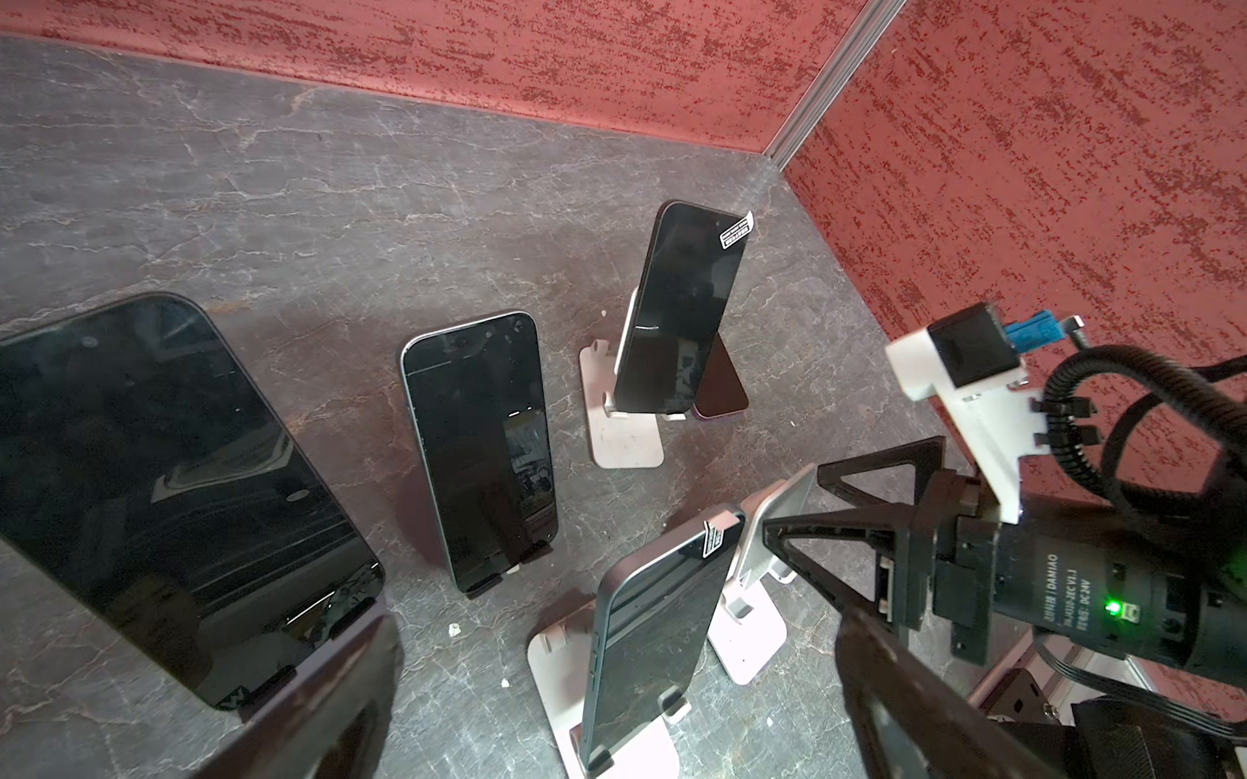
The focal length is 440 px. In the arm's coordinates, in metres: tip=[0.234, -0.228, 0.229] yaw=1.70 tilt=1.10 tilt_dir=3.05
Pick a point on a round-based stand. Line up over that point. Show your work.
Round-based stand: at (560, 647)
Where the gripper would land: (476, 672)
Offset right in the image ≈ 0.045 m
Offset up in the image ≈ 0.012 m
Image right, in the arm's axes = (cos(yaw), sin(yaw)) = (cos(1.70), sin(1.70)) = (-0.129, 0.992)
Image up, in the arm's axes = (-sin(yaw), cos(yaw)) = (-0.992, -0.129)
Move = offset right * image right + offset up * image up = 0.045 * (-0.129, 0.992) + 0.012 * (-0.992, -0.129) = (-0.018, 0.043) m
Target = tip + move = (0.234, -0.228) + (-0.018, 0.043) = (0.216, -0.185) m
Length of the move = sqrt((-0.018)^2 + 0.043^2) = 0.047 m
Already lined up (within 0.02 m)? 0.047 >= 0.02, so no
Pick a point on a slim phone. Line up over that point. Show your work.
Slim phone: at (695, 255)
Where the gripper would land: (476, 672)
Offset right in the image ≈ 0.084 m
Offset up in the image ≈ 0.223 m
Image right, in the arm's axes = (cos(yaw), sin(yaw)) = (cos(1.70), sin(1.70)) = (-0.129, 0.992)
Image up, in the arm's axes = (-sin(yaw), cos(yaw)) = (-0.992, -0.129)
Move = offset right * image right + offset up * image up = 0.084 * (-0.129, 0.992) + 0.223 * (-0.992, -0.129) = (-0.232, 0.055) m
Target = tip + move = (0.234, -0.228) + (-0.232, 0.055) = (0.002, -0.173) m
Length of the move = sqrt((-0.232)^2 + 0.055^2) = 0.238 m
Already lined up (within 0.02 m)? 0.238 >= 0.02, so no
